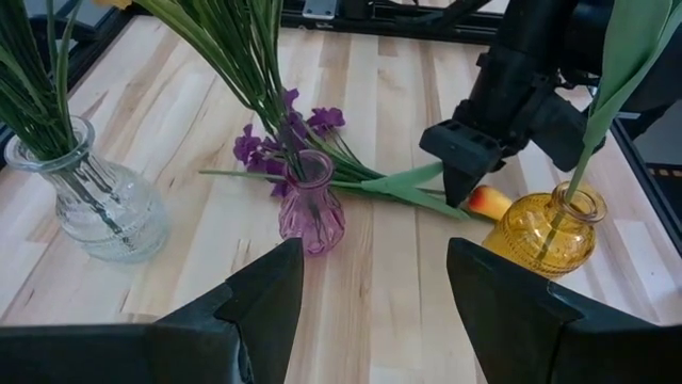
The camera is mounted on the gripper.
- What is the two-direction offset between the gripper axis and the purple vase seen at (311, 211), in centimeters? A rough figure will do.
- 4 cm to the left, then 5 cm down
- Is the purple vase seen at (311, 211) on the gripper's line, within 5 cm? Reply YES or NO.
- NO
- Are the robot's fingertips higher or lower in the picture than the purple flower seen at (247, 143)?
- lower
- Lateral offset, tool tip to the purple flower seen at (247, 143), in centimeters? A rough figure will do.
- 12 cm to the left
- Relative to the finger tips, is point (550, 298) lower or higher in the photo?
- lower
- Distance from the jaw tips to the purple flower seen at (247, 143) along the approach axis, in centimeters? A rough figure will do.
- roughly 29 cm
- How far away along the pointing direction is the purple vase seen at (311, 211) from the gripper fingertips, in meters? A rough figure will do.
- roughly 0.16 m
